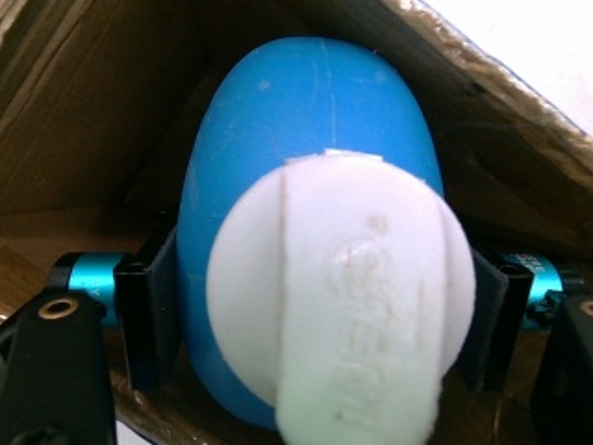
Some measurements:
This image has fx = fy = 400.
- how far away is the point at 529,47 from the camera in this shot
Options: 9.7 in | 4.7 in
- 9.7 in
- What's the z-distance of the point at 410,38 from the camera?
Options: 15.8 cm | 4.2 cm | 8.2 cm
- 8.2 cm
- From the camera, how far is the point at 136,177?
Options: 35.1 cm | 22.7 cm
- 22.7 cm
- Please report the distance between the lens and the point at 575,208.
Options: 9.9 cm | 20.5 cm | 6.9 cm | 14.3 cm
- 9.9 cm
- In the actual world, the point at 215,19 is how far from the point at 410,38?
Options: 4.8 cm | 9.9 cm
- 9.9 cm
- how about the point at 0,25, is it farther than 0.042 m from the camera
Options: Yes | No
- Yes
